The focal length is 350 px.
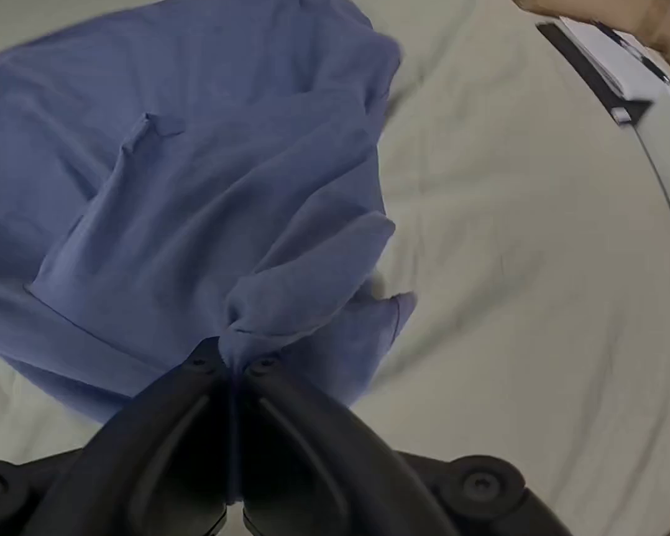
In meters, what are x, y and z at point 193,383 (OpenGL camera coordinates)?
(-0.033, -0.030, -0.081)

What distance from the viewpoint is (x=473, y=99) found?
0.268 m

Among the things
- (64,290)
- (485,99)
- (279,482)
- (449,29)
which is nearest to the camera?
(279,482)

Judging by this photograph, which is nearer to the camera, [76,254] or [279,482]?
[279,482]

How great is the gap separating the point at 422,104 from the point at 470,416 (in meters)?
0.222

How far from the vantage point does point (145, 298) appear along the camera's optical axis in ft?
0.628

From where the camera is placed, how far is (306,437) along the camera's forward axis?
7.1 centimetres

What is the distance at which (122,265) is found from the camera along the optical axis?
196 millimetres

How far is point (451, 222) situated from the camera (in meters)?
0.228

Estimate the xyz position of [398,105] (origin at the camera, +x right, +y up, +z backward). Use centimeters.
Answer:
(5.6, 12.3, -25.9)

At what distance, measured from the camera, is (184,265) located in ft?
0.648

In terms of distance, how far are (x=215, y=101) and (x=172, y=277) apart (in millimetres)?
141

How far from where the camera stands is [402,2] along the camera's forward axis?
12.45 inches

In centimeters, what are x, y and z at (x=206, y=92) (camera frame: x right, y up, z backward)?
(-9.6, 13.6, -23.7)

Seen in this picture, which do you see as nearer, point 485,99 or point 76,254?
point 76,254

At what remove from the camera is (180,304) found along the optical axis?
192mm

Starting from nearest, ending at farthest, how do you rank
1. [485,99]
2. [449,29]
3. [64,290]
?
[64,290], [485,99], [449,29]

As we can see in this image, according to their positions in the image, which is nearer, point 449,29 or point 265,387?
point 265,387

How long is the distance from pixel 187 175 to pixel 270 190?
0.061 m

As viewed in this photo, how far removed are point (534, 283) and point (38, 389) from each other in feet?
1.091

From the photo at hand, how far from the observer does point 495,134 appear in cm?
25.7

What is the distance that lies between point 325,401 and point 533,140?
27.7 cm

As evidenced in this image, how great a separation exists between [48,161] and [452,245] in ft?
1.029
